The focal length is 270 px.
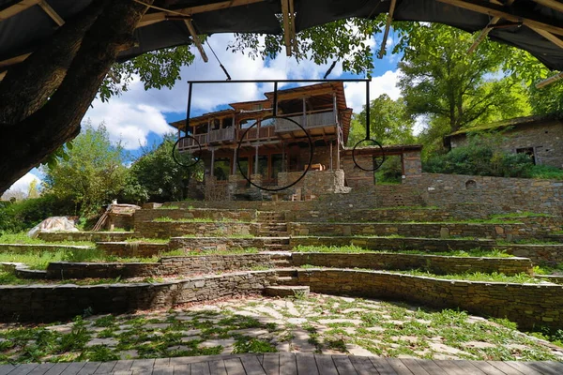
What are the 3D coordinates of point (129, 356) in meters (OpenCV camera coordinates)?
(-1.65, 1.84, 2.93)

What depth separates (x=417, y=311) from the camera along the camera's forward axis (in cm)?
525

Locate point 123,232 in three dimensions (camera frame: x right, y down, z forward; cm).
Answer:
(-688, 194, 1177)

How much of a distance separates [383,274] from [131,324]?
17.3 ft

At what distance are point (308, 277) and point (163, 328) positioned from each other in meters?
3.69

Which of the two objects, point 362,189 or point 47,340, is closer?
point 47,340

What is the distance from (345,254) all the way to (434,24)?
5.53 meters

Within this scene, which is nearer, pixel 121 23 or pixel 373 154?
pixel 121 23

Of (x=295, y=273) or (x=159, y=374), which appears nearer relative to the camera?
(x=159, y=374)

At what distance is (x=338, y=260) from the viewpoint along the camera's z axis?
7473 mm

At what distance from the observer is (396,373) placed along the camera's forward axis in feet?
5.39

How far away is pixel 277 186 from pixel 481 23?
48.9 ft

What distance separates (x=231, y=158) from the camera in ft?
68.0

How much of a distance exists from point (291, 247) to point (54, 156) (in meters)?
6.92

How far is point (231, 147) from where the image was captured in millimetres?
18938

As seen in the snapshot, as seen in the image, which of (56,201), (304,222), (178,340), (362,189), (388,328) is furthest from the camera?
(56,201)

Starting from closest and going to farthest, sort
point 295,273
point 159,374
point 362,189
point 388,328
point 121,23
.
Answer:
point 159,374, point 121,23, point 388,328, point 295,273, point 362,189

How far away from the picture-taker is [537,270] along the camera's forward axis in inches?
248

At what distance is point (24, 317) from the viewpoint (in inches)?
193

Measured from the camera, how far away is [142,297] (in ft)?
17.1

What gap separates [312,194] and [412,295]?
852 centimetres

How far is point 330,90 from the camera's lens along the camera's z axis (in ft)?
50.3

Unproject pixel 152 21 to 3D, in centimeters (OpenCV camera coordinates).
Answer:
(-113, -146, 238)
